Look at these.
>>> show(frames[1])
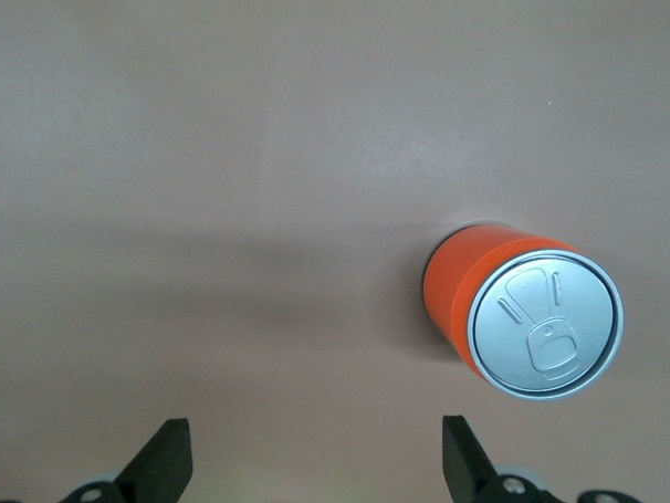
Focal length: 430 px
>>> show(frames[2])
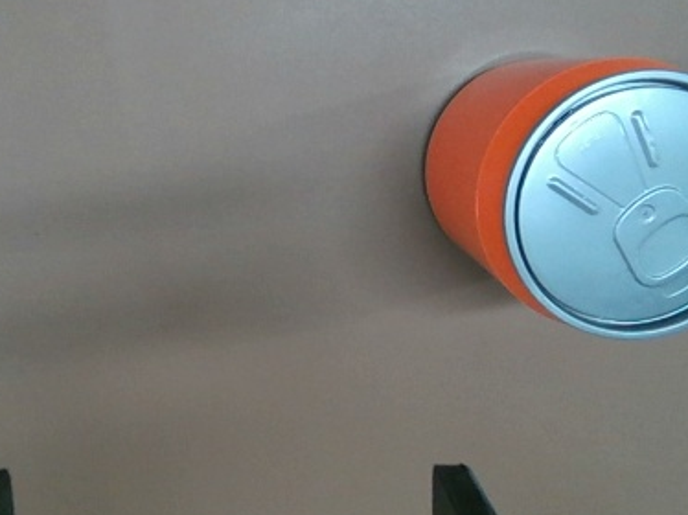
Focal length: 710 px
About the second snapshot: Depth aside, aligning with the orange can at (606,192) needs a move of 21.8cm right and 4.4cm up.
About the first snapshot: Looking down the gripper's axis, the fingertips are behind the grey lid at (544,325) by 28.5cm.
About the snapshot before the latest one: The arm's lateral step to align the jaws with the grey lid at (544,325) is 22.5cm right.
